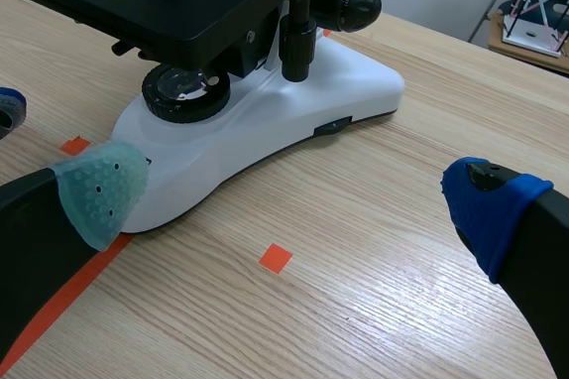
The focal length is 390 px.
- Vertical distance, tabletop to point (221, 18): 7 inches
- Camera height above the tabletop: 11 inches
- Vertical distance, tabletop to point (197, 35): 7 inches
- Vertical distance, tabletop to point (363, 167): 0 inches
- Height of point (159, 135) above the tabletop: 3 inches
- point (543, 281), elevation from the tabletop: 8 inches
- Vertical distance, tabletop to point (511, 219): 8 inches
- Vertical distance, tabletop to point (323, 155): 0 inches
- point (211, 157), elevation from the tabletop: 2 inches
